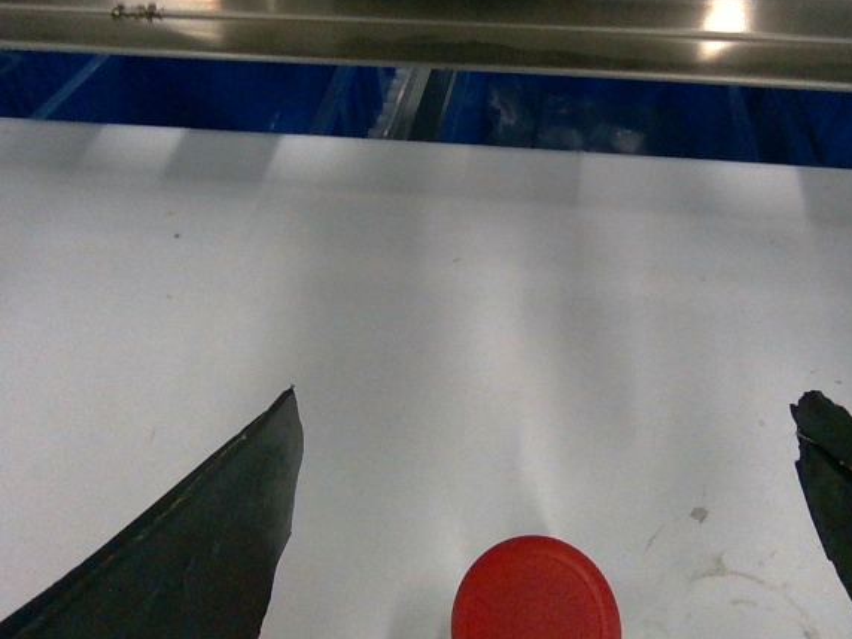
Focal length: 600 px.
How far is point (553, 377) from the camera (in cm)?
24.2
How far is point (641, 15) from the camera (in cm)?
20.1
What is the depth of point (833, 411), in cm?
9.1
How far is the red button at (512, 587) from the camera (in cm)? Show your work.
Actual size ≈ 3.4 cm
Endpoints: (459, 587), (609, 587)
Apparent size = 609 − 459 = 150 px
Distance from the camera = focal length × actual size ÷ apparent size = 600 × 3.4 ÷ 150 = 13.6 cm
